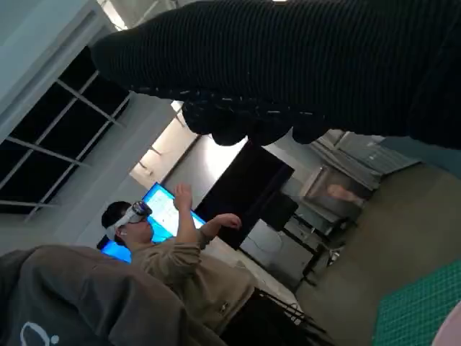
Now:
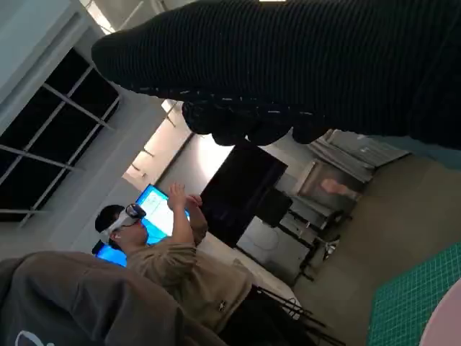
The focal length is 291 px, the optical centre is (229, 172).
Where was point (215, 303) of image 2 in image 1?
[217, 304]
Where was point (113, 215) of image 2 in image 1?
[119, 212]
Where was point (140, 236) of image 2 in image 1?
[146, 233]
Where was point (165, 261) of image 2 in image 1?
[169, 260]
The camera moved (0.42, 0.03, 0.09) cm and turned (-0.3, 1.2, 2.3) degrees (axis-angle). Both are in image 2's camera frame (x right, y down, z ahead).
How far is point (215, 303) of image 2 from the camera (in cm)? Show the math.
Same point in image 1: (217, 304)
Lens distortion: small
With the camera's turn undone = (217, 304) rotated by (0.3, -1.2, -2.3) degrees = (216, 303)
Disparity in x = 216 - 215 = 1 px, too small to triangulate
Estimated depth ≈ 101.9 cm
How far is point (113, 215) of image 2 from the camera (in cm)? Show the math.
Same point in image 1: (119, 212)
Lens distortion: small
With the camera's turn undone = (119, 212) rotated by (0.3, -1.2, -2.3) degrees = (114, 215)
Disparity in x = 114 - 113 = 1 px, too small to triangulate
Estimated depth ≈ 121.0 cm
